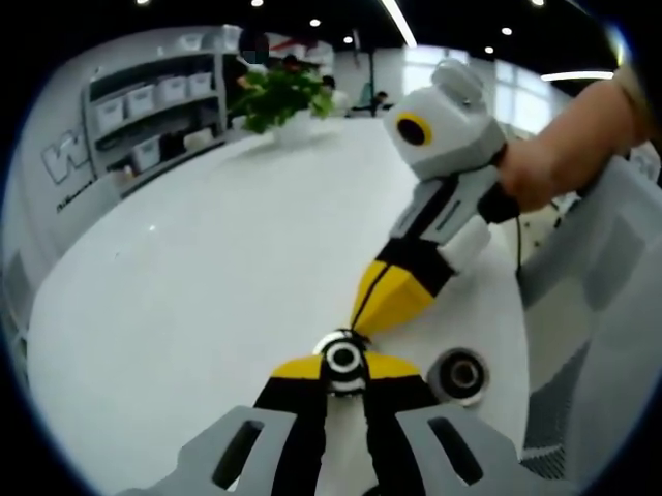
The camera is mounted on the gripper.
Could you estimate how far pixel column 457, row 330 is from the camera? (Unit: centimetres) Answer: Around 15.0 centimetres.
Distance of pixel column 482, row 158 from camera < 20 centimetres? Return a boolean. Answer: true
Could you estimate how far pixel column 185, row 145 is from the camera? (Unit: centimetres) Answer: Somewhere near 161.7 centimetres.
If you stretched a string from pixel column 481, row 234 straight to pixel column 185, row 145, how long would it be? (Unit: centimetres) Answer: approx 247.7 centimetres
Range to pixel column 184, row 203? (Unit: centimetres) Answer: Its depth is about 39.1 centimetres.
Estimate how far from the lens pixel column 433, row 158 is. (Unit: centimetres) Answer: Estimated at 13.5 centimetres.
